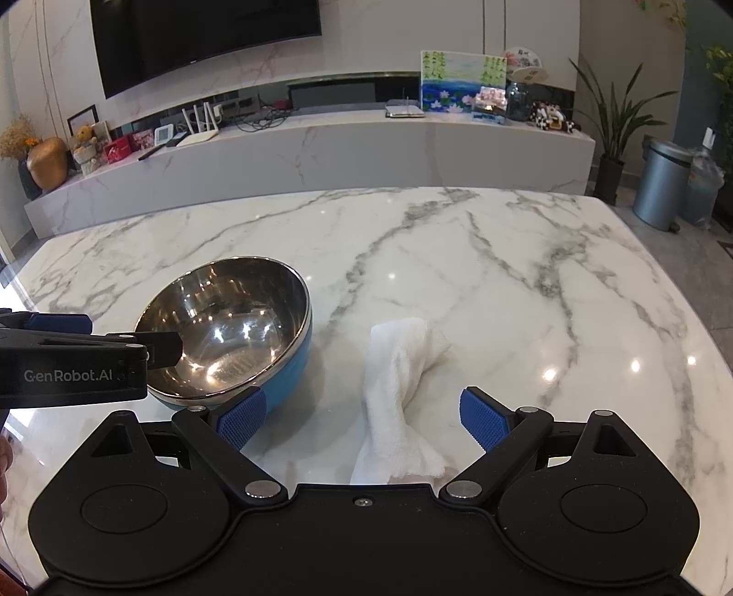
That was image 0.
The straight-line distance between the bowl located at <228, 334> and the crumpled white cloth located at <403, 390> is 13 cm.
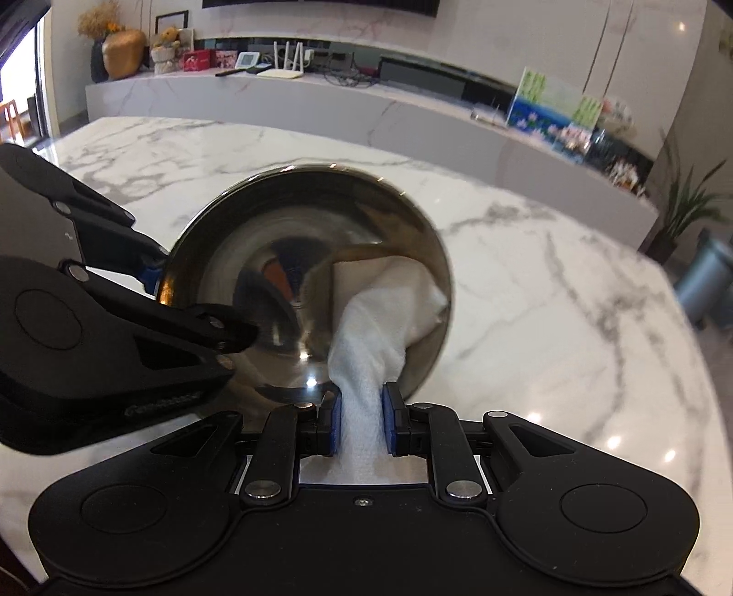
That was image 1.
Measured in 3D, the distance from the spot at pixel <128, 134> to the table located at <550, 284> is 67 cm.
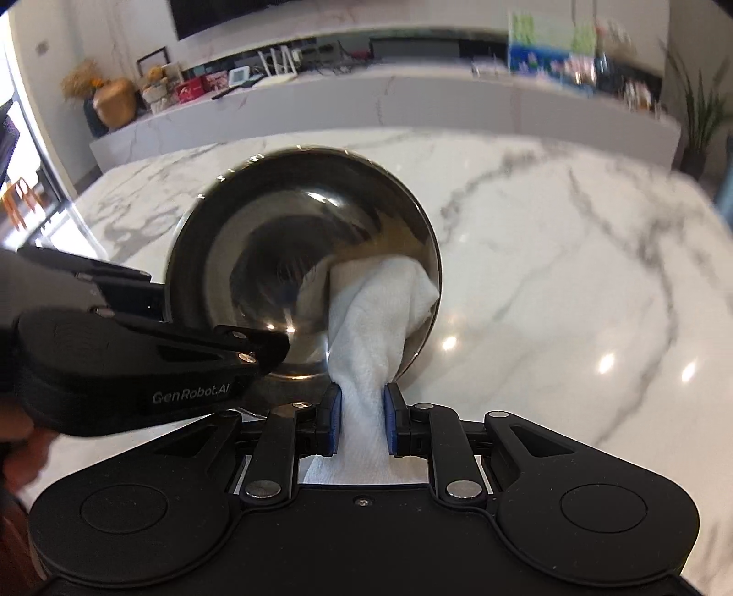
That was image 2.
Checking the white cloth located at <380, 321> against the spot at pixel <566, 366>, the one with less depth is the white cloth located at <380, 321>.
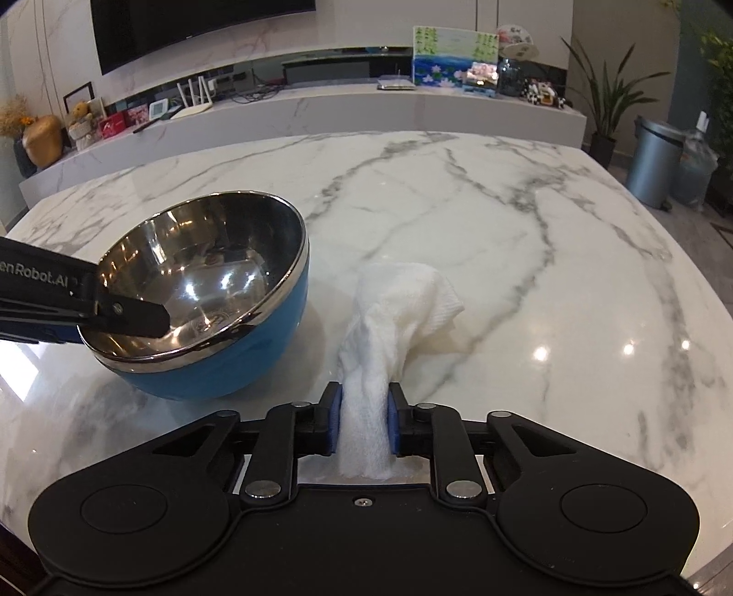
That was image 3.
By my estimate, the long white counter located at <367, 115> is 125 cm from the camera.
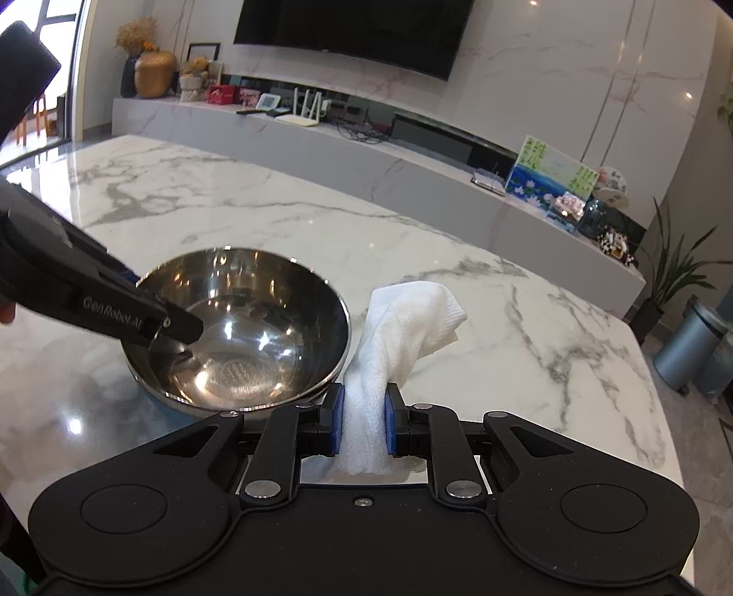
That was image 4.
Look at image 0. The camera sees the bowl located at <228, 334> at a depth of 24 cm.
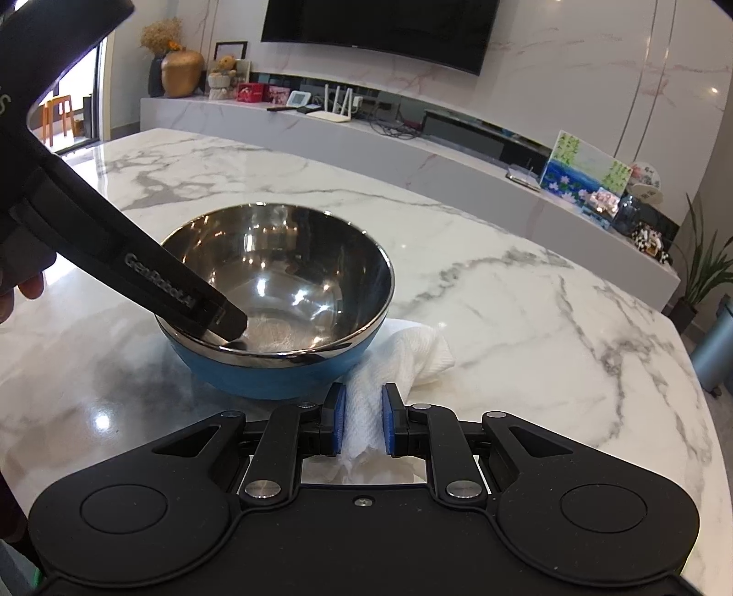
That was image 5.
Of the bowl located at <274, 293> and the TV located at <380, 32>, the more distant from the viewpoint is the TV.
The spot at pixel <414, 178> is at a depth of 139 cm.
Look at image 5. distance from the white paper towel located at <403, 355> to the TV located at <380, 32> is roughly 168 cm
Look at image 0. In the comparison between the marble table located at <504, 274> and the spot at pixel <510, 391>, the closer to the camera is the spot at pixel <510, 391>.
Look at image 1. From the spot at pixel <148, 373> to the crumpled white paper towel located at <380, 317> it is 9 cm.
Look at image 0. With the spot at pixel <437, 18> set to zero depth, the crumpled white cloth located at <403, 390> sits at -84 cm.
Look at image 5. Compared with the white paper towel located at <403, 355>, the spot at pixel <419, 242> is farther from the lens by 23 cm.
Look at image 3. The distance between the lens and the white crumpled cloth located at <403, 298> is 16 cm.
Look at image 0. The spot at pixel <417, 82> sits 134 cm from the camera.
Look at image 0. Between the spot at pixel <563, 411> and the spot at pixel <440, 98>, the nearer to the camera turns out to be the spot at pixel <563, 411>.
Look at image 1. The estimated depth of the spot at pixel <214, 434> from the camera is 8 cm.
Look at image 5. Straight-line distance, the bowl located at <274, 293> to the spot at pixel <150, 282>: 11 cm.
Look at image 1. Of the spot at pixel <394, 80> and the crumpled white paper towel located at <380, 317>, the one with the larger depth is the spot at pixel <394, 80>.
